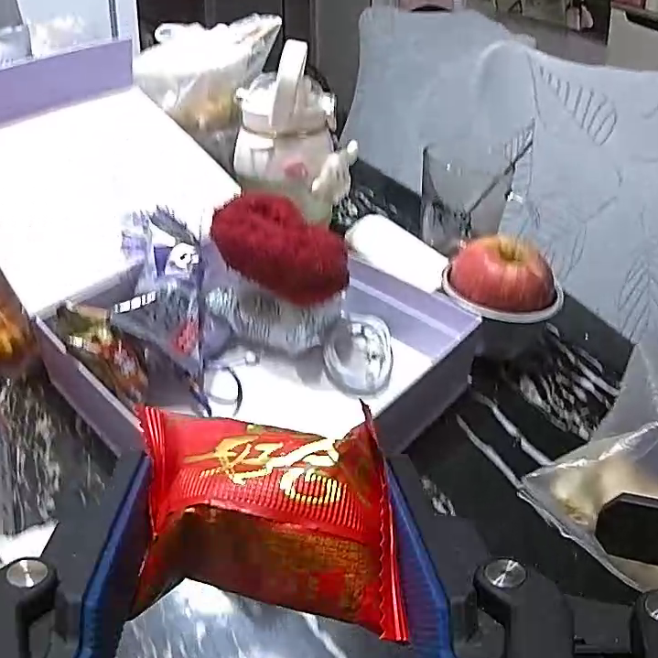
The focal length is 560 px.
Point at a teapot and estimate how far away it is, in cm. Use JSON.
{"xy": [290, 138], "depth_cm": 48.4}
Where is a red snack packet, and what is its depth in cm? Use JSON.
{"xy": [272, 512], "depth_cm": 9.1}
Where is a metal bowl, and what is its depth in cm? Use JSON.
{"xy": [509, 338], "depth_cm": 37.6}
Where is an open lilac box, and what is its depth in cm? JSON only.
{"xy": [430, 376], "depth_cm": 32.5}
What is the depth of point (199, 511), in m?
0.093
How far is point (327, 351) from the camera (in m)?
0.390
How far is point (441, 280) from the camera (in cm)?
40.6
